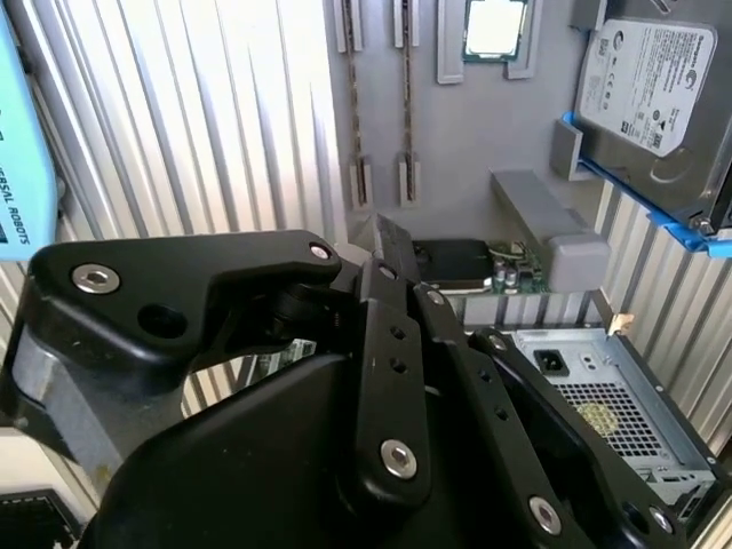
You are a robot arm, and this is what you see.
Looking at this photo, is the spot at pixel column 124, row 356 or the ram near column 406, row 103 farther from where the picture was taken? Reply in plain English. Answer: The ram near column 406, row 103 lies farther out.
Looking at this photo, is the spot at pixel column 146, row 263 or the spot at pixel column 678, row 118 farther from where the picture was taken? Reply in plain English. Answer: The spot at pixel column 678, row 118 lies farther out.
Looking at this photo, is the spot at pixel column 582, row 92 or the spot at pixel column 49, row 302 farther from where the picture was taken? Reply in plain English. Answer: The spot at pixel column 582, row 92 lies farther out.
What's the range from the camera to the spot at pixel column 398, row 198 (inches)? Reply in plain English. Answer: 14.1 inches from the camera.
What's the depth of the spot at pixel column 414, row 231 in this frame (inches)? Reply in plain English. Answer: Close to 14.7 inches.
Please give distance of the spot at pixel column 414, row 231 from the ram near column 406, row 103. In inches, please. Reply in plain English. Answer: Just about 4.1 inches.
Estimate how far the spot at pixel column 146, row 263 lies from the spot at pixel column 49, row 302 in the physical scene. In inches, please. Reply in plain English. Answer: They're about 0.7 inches apart.
